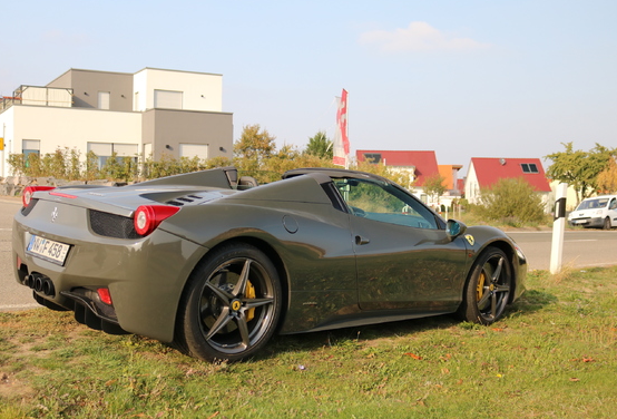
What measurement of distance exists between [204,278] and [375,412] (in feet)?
4.13

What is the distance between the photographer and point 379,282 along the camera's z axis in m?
4.78

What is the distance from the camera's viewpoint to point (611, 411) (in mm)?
3526

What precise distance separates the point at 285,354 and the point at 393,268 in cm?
106

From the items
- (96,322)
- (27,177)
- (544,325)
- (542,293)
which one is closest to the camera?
(96,322)

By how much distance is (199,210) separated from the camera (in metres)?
3.92

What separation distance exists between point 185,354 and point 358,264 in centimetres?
132

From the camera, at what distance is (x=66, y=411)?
3.03m

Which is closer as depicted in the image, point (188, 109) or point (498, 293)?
point (498, 293)

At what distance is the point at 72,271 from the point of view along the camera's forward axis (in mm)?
3927

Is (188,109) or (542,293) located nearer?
(542,293)

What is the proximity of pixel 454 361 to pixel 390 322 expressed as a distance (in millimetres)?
1314

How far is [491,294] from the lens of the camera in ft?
19.1

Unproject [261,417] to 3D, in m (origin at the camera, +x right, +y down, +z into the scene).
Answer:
(-0.22, 0.98, 3.14)

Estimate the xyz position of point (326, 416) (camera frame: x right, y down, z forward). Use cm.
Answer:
(9, 99, 321)

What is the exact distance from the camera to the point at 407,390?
3.77 metres

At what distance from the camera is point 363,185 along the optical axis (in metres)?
5.16

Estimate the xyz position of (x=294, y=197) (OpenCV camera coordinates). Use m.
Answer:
(-0.09, -0.08, 4.49)

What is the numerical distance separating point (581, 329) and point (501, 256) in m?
0.89

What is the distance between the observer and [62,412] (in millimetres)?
3011

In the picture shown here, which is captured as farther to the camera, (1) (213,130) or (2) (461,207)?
(2) (461,207)

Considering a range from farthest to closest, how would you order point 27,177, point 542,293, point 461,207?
1. point 461,207
2. point 27,177
3. point 542,293

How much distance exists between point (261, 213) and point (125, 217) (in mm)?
836
